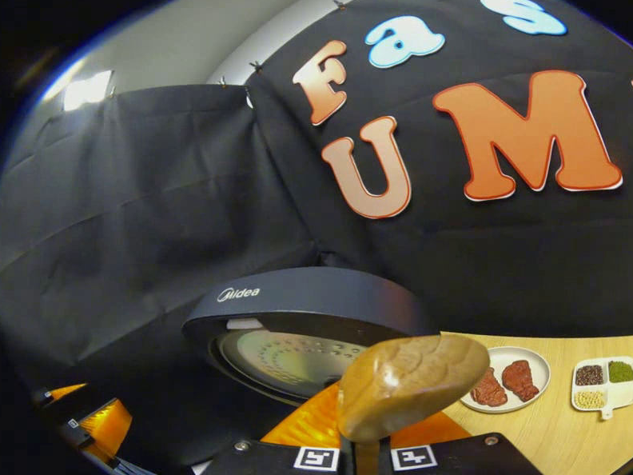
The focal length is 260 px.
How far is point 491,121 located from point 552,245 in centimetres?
34.0

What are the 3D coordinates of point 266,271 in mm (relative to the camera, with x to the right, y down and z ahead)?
(-180, 133, 890)

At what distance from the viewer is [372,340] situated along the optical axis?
12.8cm

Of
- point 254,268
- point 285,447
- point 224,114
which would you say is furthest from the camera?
point 224,114

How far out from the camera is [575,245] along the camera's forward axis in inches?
13.07

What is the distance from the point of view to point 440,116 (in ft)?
1.611

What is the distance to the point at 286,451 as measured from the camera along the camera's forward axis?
0.058 metres

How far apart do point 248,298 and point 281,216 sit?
89.5cm

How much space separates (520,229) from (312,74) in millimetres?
851

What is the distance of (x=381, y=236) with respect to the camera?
2.504 ft

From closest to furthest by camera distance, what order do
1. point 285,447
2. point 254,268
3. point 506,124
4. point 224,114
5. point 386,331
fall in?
point 285,447
point 386,331
point 506,124
point 254,268
point 224,114

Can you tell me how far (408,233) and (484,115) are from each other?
41.6cm

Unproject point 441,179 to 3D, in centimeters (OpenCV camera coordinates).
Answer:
(29.4, -16.7, 55.2)

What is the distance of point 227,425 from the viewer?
1.901 feet

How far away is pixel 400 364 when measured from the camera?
0.202ft

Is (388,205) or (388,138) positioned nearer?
(388,138)

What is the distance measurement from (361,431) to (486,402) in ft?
1.478

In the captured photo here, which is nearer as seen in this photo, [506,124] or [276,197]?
[506,124]

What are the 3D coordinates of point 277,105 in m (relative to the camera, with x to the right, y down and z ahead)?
(-0.183, -0.614, 0.919)

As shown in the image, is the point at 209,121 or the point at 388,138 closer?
the point at 388,138

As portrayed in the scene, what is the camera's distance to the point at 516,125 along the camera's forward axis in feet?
1.183

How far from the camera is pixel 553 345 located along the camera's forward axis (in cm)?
34.2

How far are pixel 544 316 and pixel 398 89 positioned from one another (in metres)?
0.771
